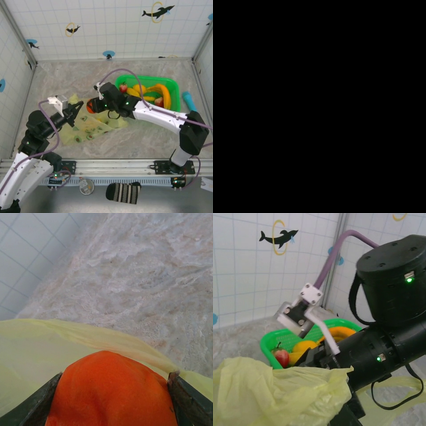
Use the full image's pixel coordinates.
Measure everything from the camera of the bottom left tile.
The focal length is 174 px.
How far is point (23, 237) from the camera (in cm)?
48.2
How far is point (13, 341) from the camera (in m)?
0.40
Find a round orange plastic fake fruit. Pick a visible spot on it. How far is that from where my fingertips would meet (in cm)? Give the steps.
Where the fingertips would meet: at (116, 383), depth ≈ 9.5 cm
Round orange plastic fake fruit: at (111, 388), depth ≈ 7.6 cm
Ahead = object depth - fingertip depth = 7.6 - 9.5 = -1.9 cm
Right of the fingertips ≈ -0.3 cm
Down from the fingertips ≈ -0.5 cm
Straight-line distance = sqrt(ahead^2 + right^2 + down^2) = sqrt((-1.9)^2 + (-0.3)^2 + (-0.5)^2) = 2.0 cm
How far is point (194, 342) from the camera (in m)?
0.27
